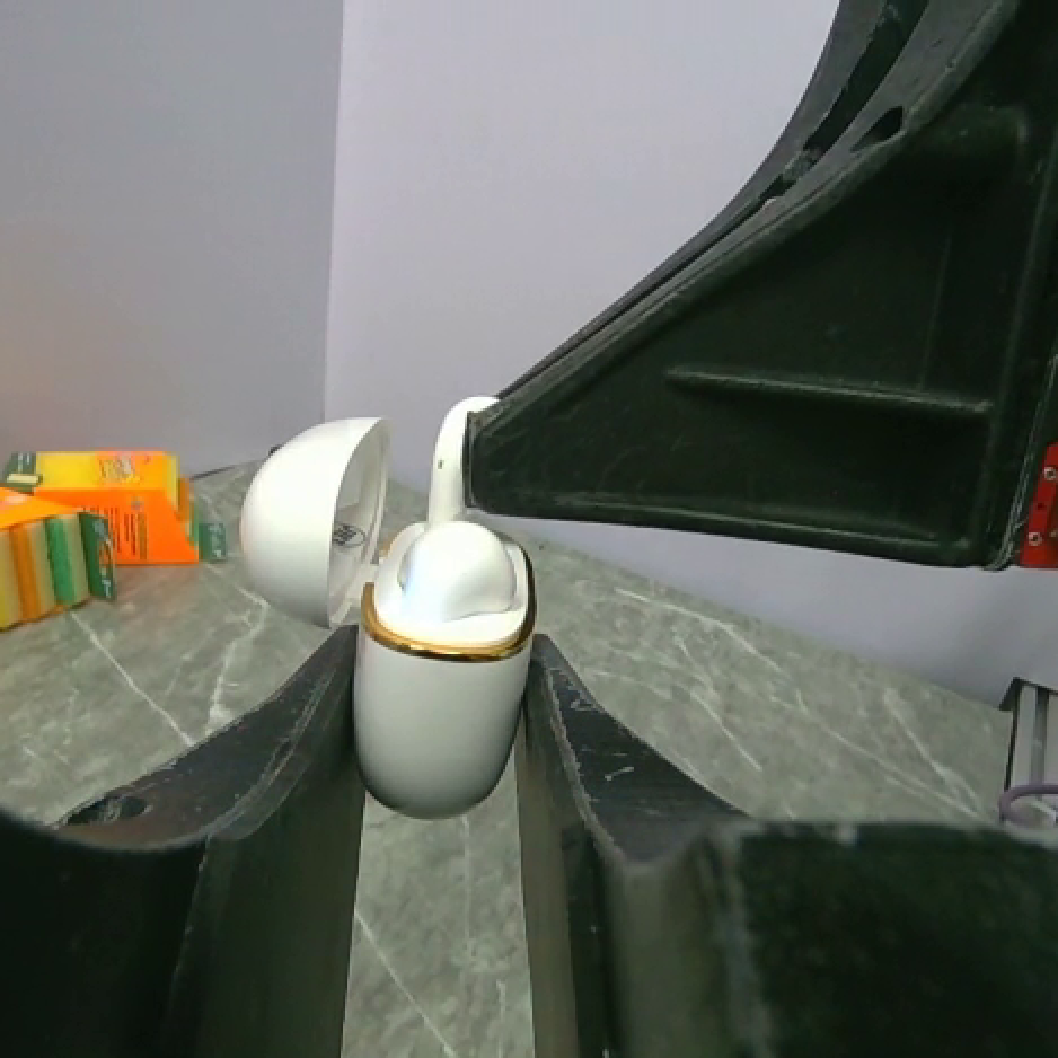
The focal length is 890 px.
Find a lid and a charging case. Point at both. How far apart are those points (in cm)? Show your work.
Lid: pixel (314, 501), depth ≈ 12.3 cm
Charging case: pixel (438, 686), depth ≈ 10.4 cm
Offset across the image ≈ 2.9 cm
Depth offset = 12.3 - 10.4 = 1.9 cm
Total distance = sqrt(offset across the image^2 + depth offset^2) = sqrt(2.9^2 + 1.9^2) = 3.5 cm
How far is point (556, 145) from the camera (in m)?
0.737
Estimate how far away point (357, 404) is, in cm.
95.1
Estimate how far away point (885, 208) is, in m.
0.132
